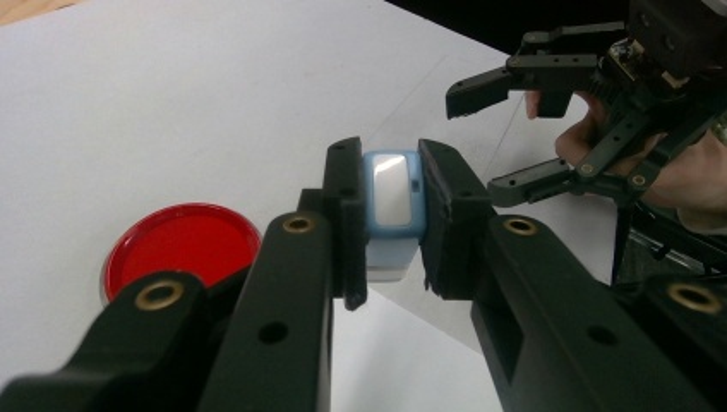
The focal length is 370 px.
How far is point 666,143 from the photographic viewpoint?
18.1cm

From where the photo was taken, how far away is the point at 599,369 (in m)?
0.047

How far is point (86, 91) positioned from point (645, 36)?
35.9cm

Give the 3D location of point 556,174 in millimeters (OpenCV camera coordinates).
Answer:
(99, -16, 188)

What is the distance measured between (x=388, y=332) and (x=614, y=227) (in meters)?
0.209

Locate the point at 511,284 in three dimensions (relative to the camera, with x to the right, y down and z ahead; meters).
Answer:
(0.027, 0.014, 0.067)

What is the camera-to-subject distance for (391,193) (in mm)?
103

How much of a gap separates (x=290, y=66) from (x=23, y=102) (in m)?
0.196

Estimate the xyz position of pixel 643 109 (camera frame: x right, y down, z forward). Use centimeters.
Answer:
(14.7, -5.0, 19.1)

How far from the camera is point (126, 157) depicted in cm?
24.0

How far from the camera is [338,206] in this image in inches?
3.37

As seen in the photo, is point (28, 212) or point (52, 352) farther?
point (28, 212)

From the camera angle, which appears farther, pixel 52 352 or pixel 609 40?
pixel 609 40

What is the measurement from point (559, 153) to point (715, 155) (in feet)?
0.271

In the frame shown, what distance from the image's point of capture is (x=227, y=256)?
0.197 m

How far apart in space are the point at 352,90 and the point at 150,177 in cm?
18.2

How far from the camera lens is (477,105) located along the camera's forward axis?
0.236 m

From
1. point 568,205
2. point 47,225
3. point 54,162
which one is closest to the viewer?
point 47,225

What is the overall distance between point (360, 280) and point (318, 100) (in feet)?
0.819

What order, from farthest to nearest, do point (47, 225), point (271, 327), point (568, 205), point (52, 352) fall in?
point (568, 205), point (47, 225), point (52, 352), point (271, 327)

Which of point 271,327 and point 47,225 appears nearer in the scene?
point 271,327

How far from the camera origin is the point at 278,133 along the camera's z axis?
11.09 inches

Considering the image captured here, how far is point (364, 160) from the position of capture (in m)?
0.108
